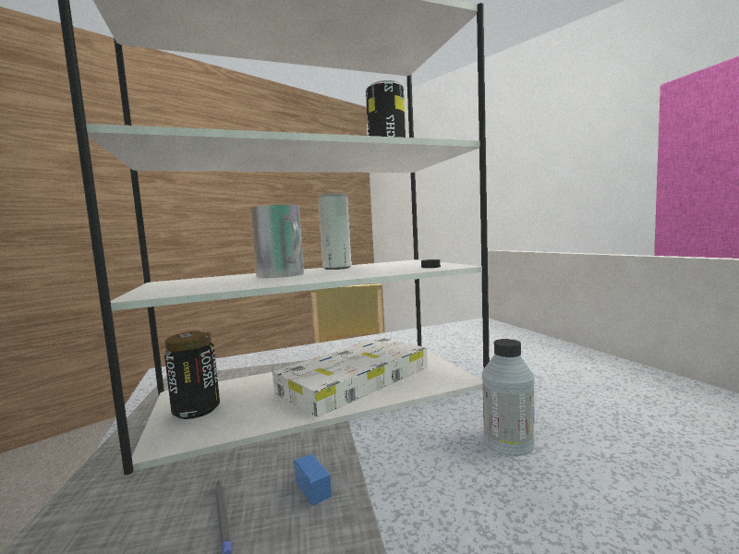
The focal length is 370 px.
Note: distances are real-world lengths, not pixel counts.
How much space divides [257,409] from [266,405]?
0.01 metres

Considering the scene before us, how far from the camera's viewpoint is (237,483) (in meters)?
0.40

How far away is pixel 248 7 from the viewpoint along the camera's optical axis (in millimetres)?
502

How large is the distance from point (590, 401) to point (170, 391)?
611 mm

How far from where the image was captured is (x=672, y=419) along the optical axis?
1.584 feet

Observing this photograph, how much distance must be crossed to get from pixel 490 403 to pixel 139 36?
0.71 m

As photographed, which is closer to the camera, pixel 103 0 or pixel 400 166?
pixel 103 0

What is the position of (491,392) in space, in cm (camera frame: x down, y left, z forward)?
(13.4, -14.1, 42.8)

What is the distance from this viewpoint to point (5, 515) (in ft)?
5.34

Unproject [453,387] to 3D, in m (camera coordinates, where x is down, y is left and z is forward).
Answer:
(0.177, -0.134, 0.594)

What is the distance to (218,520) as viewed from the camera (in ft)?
1.15

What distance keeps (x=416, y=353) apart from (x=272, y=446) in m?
0.29

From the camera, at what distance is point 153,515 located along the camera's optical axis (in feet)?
1.18

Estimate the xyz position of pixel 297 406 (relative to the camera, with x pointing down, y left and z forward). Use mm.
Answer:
(195, 107, 556)

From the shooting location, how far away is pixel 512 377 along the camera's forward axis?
417 millimetres

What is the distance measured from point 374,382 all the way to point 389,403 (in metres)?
0.05

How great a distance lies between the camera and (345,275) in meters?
0.56

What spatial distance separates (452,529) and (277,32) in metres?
0.68

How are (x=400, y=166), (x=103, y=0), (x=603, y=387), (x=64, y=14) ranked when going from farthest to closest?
(x=400, y=166), (x=603, y=387), (x=103, y=0), (x=64, y=14)

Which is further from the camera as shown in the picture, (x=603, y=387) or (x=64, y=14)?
(x=603, y=387)

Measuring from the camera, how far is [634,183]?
2.39 metres

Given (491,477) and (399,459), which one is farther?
(399,459)

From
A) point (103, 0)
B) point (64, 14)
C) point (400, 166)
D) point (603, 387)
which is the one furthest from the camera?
point (400, 166)
